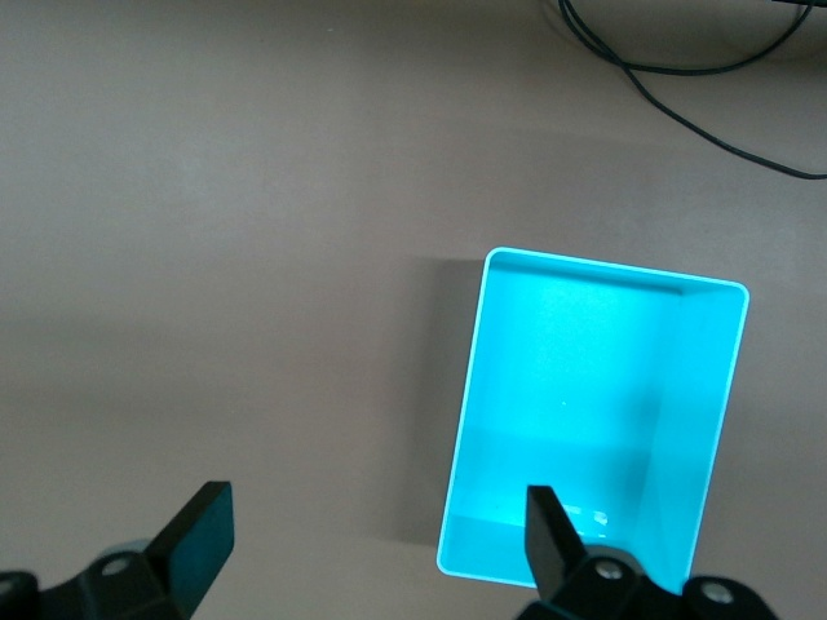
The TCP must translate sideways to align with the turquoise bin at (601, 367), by 0.22 m right.
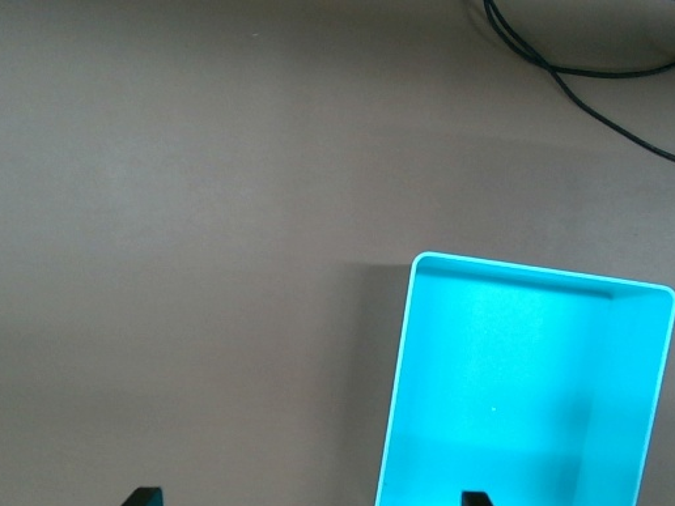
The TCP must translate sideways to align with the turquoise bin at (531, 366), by 0.21 m right.
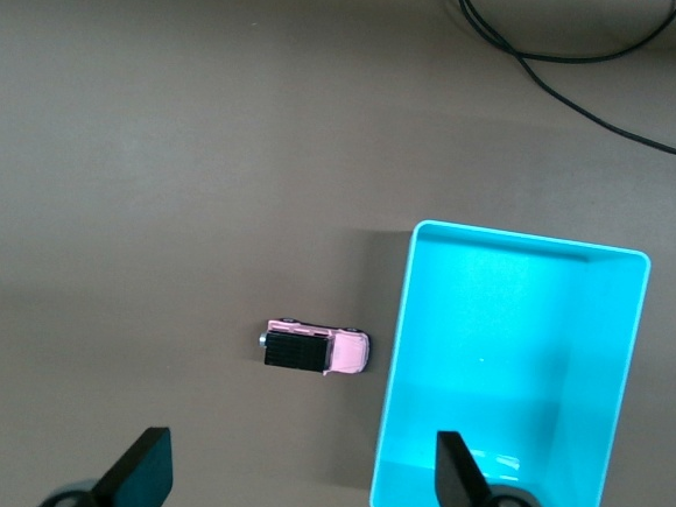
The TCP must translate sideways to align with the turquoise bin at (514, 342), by 0.23 m right.
